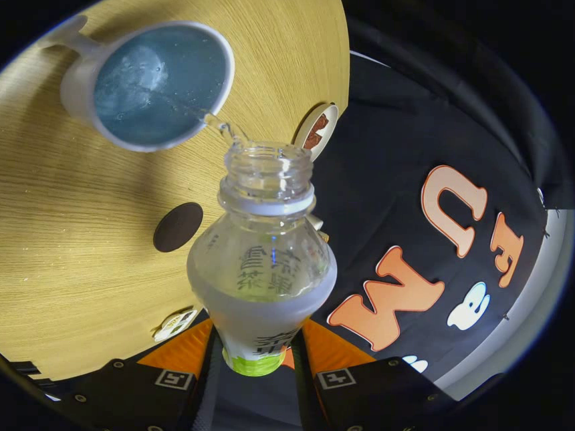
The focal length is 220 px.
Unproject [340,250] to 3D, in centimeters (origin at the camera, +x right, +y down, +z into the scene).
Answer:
(17.4, 12.6, 68.9)

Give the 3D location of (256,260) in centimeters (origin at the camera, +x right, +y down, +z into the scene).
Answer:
(-1.1, 1.8, 7.4)

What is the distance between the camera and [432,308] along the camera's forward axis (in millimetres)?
600

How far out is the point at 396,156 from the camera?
2.380 feet

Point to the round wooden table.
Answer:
(45,231)

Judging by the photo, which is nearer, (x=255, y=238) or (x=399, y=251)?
(x=255, y=238)

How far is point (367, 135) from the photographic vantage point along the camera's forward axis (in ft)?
2.484

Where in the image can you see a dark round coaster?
(178,226)

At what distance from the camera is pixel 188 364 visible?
0.070 m

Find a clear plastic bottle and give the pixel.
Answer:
(262, 258)

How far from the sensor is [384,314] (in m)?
0.628

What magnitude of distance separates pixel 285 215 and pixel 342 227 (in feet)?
2.160

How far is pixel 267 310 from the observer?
2.77 inches

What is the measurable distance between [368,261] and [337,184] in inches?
12.21

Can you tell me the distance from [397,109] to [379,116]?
116mm

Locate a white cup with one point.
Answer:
(145,84)

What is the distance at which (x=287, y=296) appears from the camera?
7.2cm

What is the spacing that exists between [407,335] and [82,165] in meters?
0.978

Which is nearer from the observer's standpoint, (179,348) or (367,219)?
(179,348)

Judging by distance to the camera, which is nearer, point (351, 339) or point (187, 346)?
point (187, 346)

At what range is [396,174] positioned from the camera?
0.713 meters
